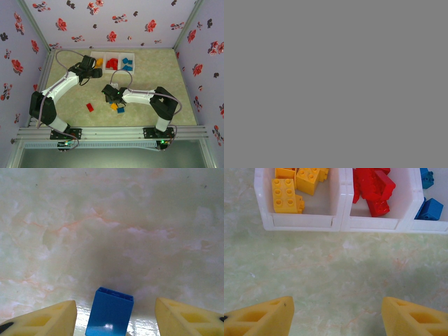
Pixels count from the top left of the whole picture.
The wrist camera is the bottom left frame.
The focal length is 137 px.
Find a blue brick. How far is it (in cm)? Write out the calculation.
Location: (110, 316)
Edges: (91, 310), (129, 320)
Span in pixels = √((129 - 91)² + (320 - 310)²) = 39 px
Actual span ≈ 3.2 cm
Distance from the camera = focal length × actual span / span in pixels = 137 × 3.2 / 39 = 11.2 cm
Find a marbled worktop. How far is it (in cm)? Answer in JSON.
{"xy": [112, 220], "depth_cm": 12.5}
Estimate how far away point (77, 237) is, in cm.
12.9
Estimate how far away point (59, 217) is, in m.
0.132
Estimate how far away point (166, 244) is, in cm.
11.9
